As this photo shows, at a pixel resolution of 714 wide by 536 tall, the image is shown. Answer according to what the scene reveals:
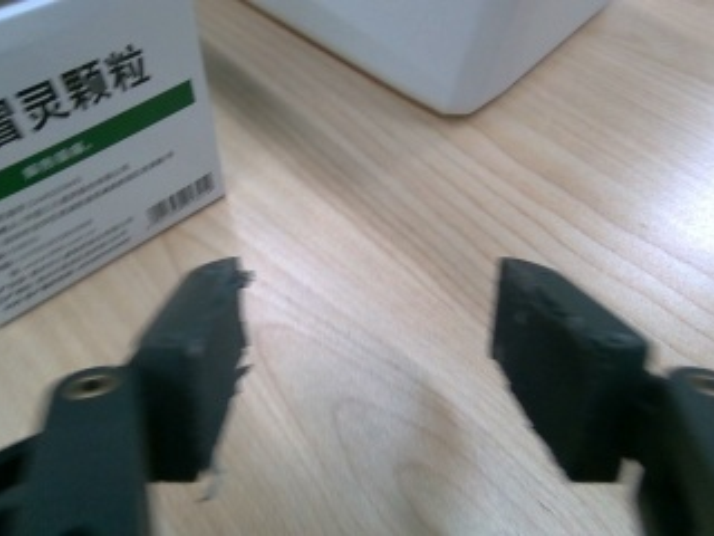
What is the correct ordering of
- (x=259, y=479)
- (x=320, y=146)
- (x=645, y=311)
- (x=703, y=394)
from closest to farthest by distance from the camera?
(x=703, y=394) < (x=259, y=479) < (x=645, y=311) < (x=320, y=146)

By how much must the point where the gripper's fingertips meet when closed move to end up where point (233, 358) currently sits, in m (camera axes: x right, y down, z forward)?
(-0.024, 0.007, -0.028)

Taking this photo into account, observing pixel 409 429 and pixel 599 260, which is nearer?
pixel 409 429

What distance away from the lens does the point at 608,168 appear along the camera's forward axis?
0.599 ft

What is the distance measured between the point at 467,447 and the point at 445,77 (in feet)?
0.396

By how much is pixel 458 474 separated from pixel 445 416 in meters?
0.014

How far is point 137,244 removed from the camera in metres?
0.141

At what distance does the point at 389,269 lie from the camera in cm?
14.8

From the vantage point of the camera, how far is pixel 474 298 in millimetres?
146

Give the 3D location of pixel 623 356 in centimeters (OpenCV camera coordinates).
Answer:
(3.6, 1.2, 6.8)

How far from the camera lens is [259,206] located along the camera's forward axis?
0.156 metres

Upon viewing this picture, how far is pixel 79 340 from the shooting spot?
0.411 feet

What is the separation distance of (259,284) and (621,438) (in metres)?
0.097

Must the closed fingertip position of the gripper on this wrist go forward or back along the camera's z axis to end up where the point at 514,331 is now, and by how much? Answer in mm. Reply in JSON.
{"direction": "back", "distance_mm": 23}

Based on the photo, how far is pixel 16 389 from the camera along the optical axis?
0.117 meters

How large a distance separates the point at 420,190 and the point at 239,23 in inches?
4.67

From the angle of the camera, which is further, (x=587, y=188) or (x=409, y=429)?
(x=587, y=188)

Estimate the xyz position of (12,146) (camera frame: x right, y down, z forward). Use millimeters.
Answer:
(-71, -25, 95)

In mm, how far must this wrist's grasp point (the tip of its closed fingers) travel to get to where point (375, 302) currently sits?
29

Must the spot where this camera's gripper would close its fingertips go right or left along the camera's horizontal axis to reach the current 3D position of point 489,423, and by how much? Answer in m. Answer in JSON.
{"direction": "right", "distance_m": 0.032}

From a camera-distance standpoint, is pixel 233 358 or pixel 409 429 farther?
pixel 409 429

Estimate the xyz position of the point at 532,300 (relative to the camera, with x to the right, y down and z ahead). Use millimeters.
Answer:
(29, 5, 84)

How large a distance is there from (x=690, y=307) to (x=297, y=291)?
0.119 m

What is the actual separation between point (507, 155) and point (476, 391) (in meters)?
0.093

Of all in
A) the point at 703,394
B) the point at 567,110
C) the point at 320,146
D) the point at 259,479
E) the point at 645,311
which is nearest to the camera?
the point at 703,394

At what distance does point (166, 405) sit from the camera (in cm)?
6.6

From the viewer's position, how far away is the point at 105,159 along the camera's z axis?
0.374ft
